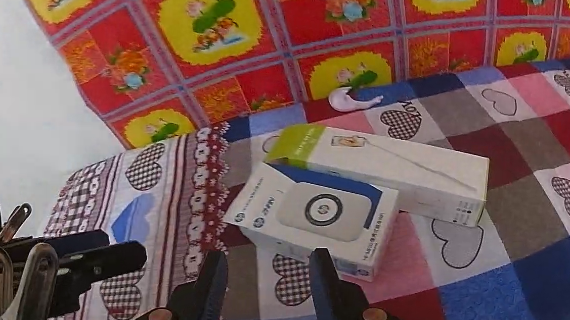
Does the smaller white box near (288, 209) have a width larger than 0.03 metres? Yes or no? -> yes
